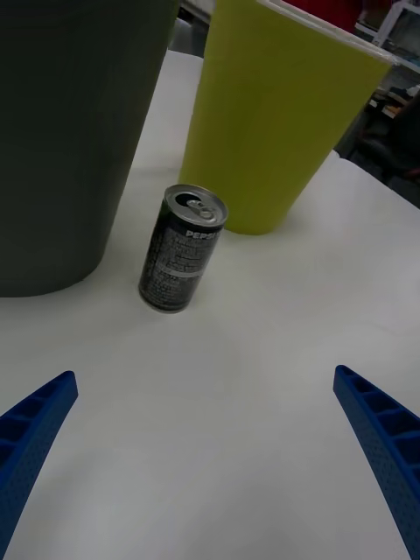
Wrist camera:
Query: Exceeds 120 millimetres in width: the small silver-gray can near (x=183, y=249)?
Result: No
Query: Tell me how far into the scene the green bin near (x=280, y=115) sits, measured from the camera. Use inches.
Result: 13.1
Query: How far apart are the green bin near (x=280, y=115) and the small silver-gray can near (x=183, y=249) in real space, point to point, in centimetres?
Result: 17.7
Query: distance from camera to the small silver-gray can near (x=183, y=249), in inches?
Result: 10.5
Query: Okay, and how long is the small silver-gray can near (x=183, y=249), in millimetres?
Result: 115
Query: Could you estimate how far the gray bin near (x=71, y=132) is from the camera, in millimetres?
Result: 192
